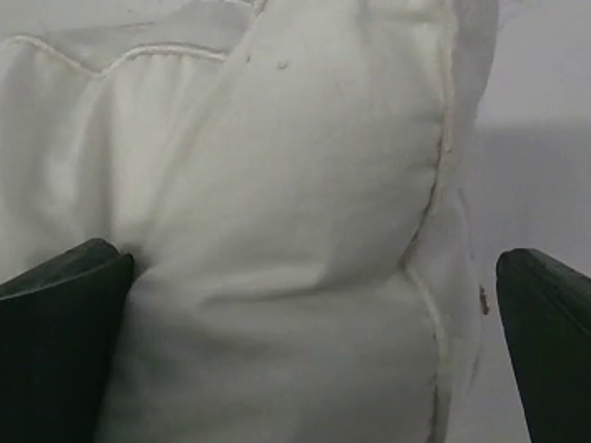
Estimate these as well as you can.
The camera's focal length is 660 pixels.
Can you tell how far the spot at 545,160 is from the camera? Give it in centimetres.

31.1 cm

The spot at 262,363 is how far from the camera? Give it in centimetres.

12.9 cm

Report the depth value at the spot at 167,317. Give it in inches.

5.2 in

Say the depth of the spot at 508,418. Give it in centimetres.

29.9 cm

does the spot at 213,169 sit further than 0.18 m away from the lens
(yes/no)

no

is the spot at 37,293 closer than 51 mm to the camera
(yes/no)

no

